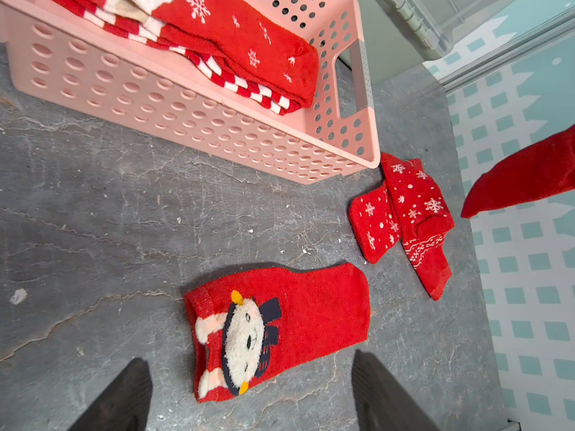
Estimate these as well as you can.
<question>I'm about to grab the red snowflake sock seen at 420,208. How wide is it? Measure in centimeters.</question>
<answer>8.2</answer>
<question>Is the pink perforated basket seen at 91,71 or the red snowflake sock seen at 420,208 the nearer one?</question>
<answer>pink perforated basket</answer>
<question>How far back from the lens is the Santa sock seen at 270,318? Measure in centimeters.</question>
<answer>25.1</answer>
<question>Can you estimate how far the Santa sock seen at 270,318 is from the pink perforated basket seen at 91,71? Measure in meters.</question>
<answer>0.210</answer>
